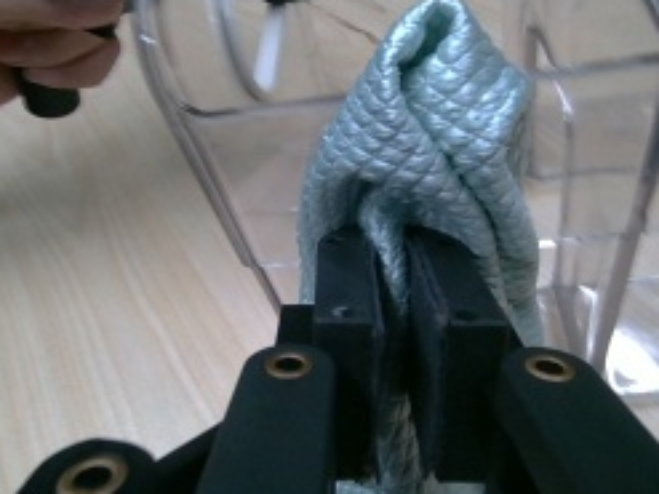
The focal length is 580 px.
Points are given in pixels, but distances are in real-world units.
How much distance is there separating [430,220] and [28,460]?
18.4 cm

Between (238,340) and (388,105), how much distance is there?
15.2cm

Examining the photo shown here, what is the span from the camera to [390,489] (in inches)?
3.54

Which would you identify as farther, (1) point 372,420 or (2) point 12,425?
(2) point 12,425

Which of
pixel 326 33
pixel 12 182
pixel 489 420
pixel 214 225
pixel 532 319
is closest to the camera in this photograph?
pixel 489 420

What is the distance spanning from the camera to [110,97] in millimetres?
362

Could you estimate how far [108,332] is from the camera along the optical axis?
9.32 inches

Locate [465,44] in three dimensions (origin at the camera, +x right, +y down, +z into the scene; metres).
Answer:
(0.021, -0.031, 0.088)

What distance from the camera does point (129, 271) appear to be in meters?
0.257

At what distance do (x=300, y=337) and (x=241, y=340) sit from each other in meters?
0.140

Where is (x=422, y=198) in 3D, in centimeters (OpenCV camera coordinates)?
(1.5, -0.8, 9.3)

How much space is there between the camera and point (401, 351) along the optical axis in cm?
9.0

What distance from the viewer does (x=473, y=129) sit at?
88mm

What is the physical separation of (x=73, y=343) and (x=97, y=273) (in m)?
0.036

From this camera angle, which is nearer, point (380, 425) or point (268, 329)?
point (380, 425)

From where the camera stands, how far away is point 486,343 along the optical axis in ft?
0.235

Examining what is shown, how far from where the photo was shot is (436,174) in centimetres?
8.9
